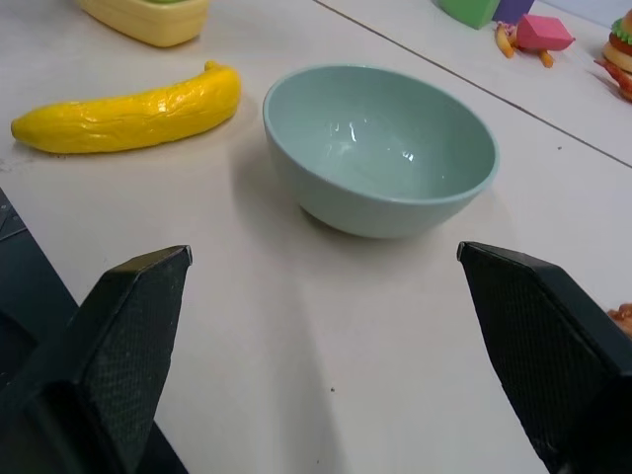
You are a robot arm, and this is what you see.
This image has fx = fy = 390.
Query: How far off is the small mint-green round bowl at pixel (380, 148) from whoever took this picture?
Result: 266 mm
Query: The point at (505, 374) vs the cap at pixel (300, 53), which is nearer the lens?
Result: I don't see the cap anywhere in the frame.
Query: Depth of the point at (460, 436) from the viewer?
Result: 163 mm
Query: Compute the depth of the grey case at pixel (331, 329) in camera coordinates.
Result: I can't tell, because I don't see any grey case.
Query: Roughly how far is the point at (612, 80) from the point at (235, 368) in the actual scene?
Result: 563 mm
